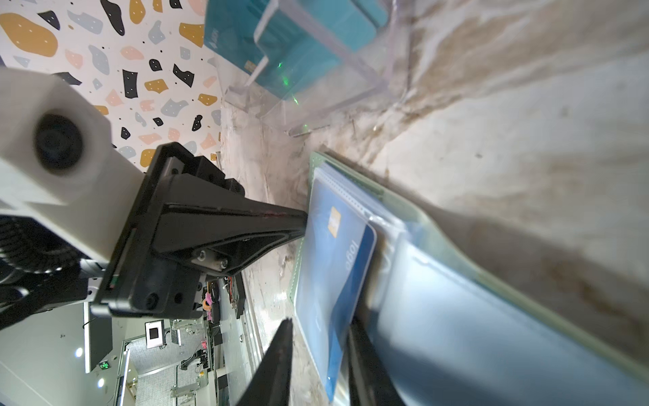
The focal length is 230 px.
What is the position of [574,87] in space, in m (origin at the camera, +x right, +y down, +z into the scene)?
(0.050, -0.020, 0.044)

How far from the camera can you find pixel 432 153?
7.0 cm

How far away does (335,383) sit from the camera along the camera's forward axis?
100 millimetres

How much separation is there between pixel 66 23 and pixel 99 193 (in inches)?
20.75

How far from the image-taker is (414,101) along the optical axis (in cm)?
7.5

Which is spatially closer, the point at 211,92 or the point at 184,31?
the point at 184,31

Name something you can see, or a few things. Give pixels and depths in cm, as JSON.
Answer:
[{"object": "dark blue card", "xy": [334, 253], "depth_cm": 9.6}]

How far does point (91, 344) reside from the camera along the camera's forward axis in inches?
27.82

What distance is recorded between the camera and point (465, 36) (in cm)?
6.1

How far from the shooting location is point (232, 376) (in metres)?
0.56

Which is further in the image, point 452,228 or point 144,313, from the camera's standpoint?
point 144,313

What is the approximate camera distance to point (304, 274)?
12.6cm

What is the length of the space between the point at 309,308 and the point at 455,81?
4.34 inches

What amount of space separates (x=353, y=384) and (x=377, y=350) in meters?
0.01

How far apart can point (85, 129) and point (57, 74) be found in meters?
0.57

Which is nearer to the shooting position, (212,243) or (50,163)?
(50,163)

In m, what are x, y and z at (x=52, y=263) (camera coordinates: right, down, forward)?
(-0.177, 0.039, 0.151)

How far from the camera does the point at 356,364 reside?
0.238 feet
